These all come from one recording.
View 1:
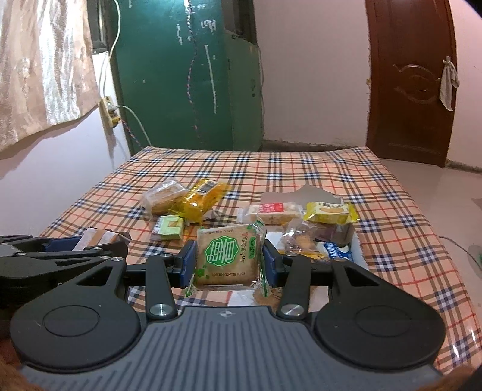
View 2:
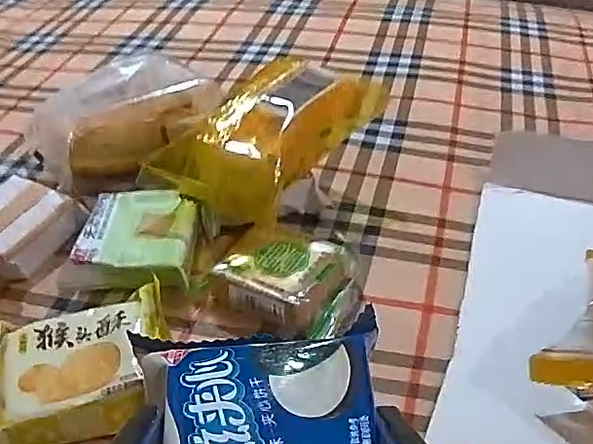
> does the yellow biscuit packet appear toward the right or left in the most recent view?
left
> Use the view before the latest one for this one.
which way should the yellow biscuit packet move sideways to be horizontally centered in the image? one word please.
left
